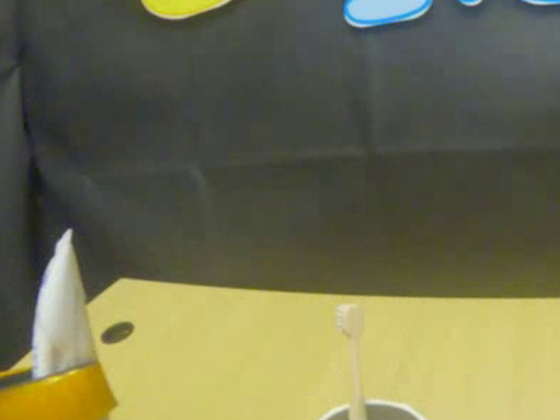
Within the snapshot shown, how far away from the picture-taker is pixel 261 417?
0.40 meters

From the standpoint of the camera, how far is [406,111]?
20.11 inches

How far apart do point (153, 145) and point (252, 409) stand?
52.1cm

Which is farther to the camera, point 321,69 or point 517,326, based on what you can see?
point 321,69

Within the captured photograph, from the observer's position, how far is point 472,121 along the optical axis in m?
0.47

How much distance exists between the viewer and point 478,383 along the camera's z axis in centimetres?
35.7

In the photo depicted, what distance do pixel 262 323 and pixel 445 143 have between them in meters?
0.33

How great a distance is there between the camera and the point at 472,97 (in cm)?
45.9

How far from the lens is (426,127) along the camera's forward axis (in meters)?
0.50

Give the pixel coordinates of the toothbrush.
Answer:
[352,376]

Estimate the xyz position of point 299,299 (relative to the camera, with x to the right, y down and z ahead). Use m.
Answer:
(0.023, 0.131, 0.589)

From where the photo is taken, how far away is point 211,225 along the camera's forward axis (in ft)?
2.45

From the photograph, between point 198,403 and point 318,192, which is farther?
point 318,192

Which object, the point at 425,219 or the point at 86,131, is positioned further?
the point at 86,131

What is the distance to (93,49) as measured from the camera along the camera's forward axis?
2.532 feet

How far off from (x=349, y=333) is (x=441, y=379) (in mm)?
186

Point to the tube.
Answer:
[63, 325]

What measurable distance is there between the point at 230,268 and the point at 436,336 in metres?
0.40

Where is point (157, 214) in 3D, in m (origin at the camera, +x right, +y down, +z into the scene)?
(-0.226, 0.006, 0.810)
